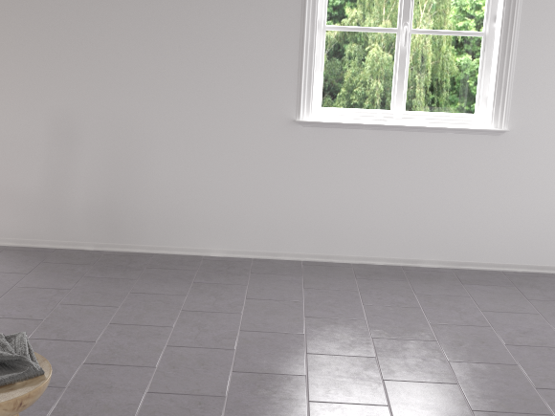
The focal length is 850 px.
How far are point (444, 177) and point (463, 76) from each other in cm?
64

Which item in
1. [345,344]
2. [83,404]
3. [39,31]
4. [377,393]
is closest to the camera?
[83,404]

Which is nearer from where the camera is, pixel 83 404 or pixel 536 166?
pixel 83 404

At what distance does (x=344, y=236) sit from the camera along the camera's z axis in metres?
5.20

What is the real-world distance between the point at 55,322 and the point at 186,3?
2.09 m

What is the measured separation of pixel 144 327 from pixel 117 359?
413mm

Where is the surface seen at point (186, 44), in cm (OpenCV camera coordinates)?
(-53, -95, 499)

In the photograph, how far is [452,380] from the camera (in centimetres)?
342

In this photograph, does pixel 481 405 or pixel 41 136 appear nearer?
pixel 481 405

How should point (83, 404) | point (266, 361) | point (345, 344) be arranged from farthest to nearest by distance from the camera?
point (345, 344), point (266, 361), point (83, 404)

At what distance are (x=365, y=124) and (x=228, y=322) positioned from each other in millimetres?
1633

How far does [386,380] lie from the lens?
3393mm

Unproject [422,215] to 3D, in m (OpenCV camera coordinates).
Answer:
(0.88, 0.05, 5.16)

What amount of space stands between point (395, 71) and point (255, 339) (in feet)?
7.09

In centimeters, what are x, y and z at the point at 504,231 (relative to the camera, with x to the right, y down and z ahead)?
(137, 15, 517)

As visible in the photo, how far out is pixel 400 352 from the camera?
3713 millimetres

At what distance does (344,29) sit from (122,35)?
131cm

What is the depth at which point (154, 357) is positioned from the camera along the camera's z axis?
11.5 ft

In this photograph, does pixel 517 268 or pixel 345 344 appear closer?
pixel 345 344

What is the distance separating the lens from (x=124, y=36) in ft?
16.4

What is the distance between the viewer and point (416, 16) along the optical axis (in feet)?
16.9

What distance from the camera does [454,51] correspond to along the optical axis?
518 centimetres

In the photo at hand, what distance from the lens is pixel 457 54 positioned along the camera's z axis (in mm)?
5187
